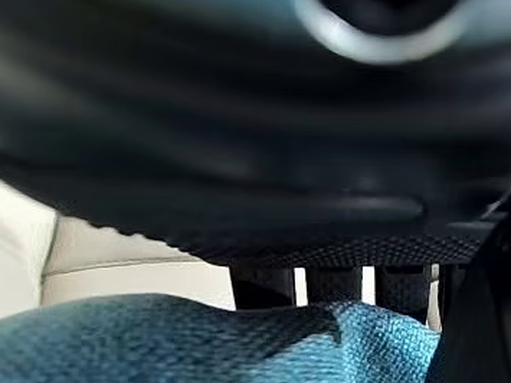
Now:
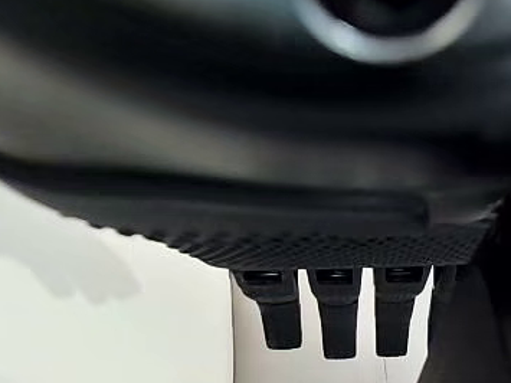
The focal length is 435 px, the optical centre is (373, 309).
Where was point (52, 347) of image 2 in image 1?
out of view
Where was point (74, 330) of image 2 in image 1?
out of view
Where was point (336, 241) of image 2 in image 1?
on the gripper
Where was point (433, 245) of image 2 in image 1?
on the gripper
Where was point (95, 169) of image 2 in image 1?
on the gripper
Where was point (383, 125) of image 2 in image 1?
on the gripper
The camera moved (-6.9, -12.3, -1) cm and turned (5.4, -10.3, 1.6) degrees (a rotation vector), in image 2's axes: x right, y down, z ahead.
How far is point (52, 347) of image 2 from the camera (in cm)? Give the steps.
Match in image 1: out of view, so can't triangulate
Depth ≈ 25.8 cm
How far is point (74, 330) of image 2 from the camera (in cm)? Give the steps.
Match in image 1: out of view, so can't triangulate
Depth ≈ 27.3 cm
